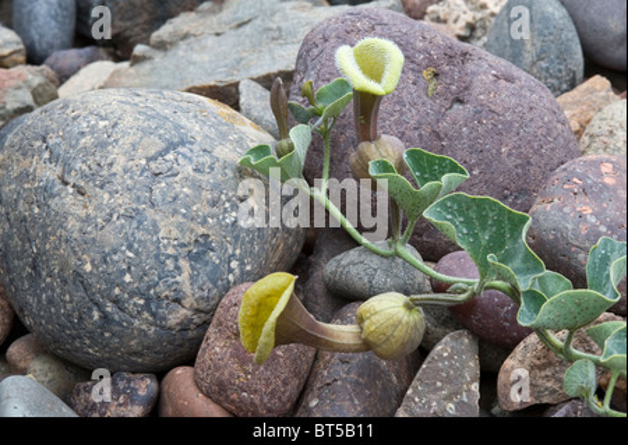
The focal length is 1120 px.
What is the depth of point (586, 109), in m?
0.47
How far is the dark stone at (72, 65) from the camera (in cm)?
57.4
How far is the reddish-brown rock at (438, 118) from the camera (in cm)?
40.4
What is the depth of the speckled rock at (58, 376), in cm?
38.5
